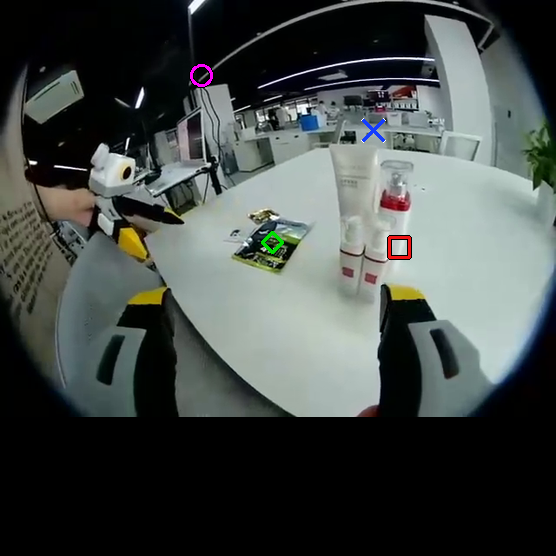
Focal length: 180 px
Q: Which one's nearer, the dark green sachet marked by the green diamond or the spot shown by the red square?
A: the spot shown by the red square
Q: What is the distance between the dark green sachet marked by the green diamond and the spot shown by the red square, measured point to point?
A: 0.25 metres
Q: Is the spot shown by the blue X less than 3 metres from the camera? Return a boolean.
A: true
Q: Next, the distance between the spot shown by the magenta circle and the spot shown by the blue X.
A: 3.85 metres
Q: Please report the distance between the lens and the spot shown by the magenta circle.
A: 3.17 metres
